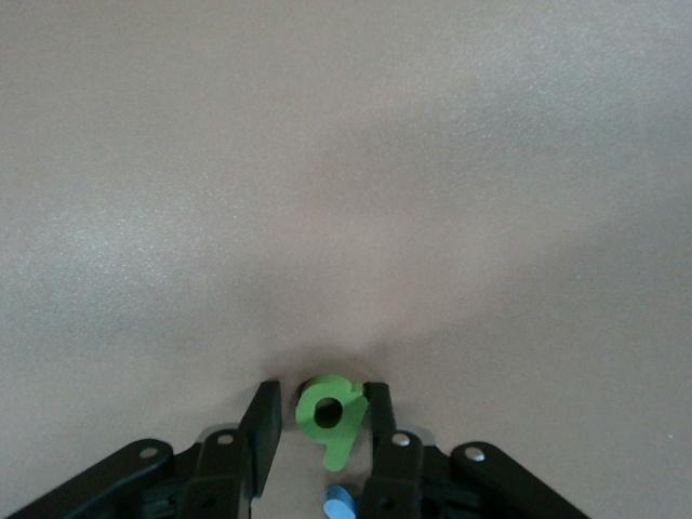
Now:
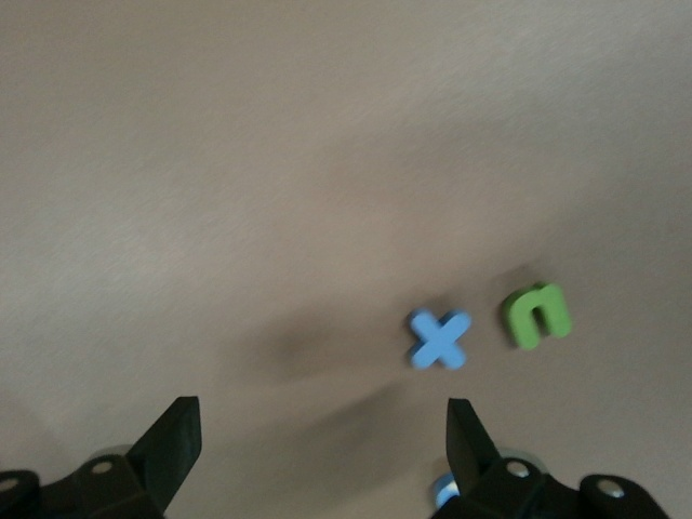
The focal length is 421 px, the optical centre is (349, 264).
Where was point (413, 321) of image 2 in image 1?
[324, 507]
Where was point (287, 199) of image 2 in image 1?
[193, 358]
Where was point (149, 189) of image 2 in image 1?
[39, 334]
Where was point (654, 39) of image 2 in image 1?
[622, 218]
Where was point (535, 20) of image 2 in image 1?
[488, 185]
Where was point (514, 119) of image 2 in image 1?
[456, 292]
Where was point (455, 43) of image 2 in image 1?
[394, 204]
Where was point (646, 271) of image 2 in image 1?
[597, 467]
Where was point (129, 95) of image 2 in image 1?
[20, 232]
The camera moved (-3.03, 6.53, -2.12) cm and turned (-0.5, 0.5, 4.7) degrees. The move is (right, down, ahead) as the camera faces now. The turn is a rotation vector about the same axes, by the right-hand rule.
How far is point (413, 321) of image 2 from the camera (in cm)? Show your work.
In image 1: (324, 507)
Lens distortion: small
Corrected for the turn = (324, 507) rotated by (0.5, -0.5, -4.7) degrees = (340, 504)
Shift in y = 504 - 321 = 183 px
Pixels from centre = 504 - 264 = 240 px
Depth = (focal length * move down - pixels from centre * move ahead) / shift = (421 * 6.53 - 240 * (-2.12)) / 183 = (2749.13 - (-508.8)) / 183 = 3257.93 / 183 = 17.8 cm
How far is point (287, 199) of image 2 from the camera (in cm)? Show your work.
In image 1: (193, 358)
Lens distortion: small
Corrected for the turn = (193, 358) rotated by (0.5, -0.5, -4.7) degrees = (197, 367)
Shift in y = 367 - 199 = 168 px
Pixels from centre = 367 - 264 = 103 px
Depth = (focal length * move down - pixels from centre * move ahead) / shift = (421 * 6.53 - 103 * (-2.12)) / 168 = (2749.13 - (-218.36)) / 168 = 2967.49 / 168 = 17.7 cm
